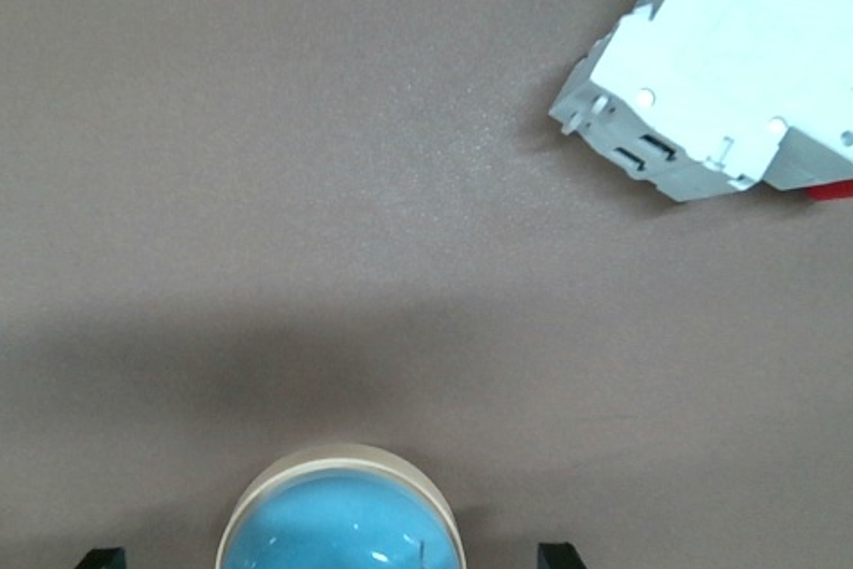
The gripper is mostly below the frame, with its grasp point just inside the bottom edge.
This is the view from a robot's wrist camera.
Input: What is the current distance between the fingertips and the white circuit breaker? A rough figure will do. Reply in plain English.
Output: approx 15 cm
